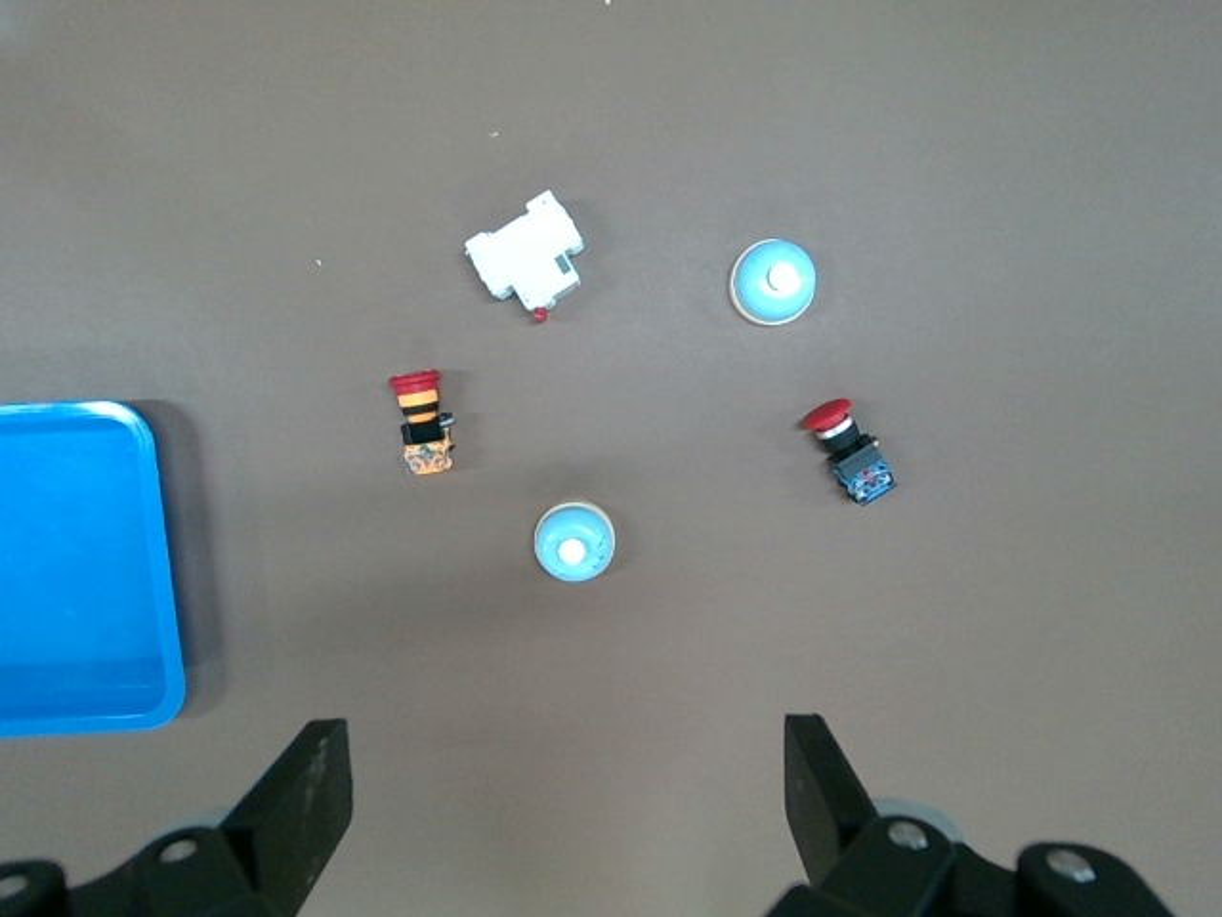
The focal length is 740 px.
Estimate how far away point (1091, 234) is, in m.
0.561
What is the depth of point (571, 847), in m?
0.626
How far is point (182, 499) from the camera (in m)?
0.591
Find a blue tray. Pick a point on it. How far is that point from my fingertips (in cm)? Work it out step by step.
Where the fingertips would meet: at (566, 730), depth: about 16.4 cm
Blue tray: at (90, 654), depth: about 60.5 cm
Ahead = object depth - fingertip depth = 60.5 - 16.4 = 44.1 cm
Right of the fingertips: about -42.3 cm
Down from the fingertips: about 10.0 cm
Total distance = sqrt(ahead^2 + right^2 + down^2) = sqrt(44.1^2 + (-42.3)^2 + 10.0^2) = 61.9 cm
